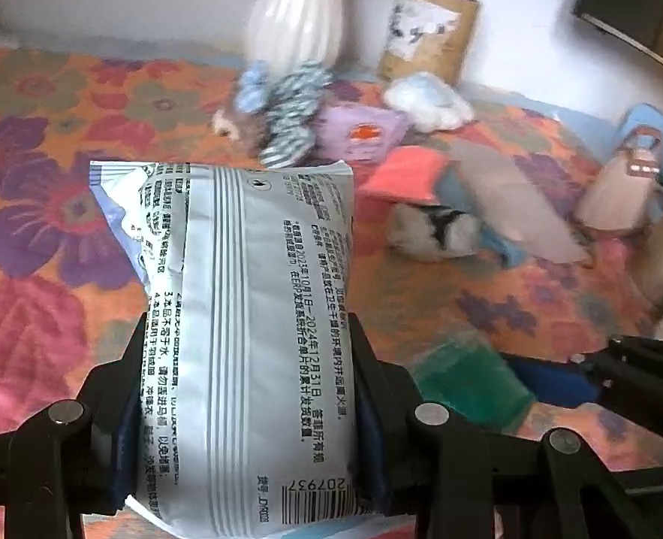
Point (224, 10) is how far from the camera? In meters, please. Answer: about 0.427 metres
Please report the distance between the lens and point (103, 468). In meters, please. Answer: about 0.065 metres
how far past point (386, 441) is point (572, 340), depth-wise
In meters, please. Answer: about 0.191 metres
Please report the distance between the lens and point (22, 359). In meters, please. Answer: about 0.157 metres
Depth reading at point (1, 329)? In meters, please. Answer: about 0.161 metres
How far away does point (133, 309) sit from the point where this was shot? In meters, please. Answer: about 0.195 metres
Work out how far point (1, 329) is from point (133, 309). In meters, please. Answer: about 0.062 metres
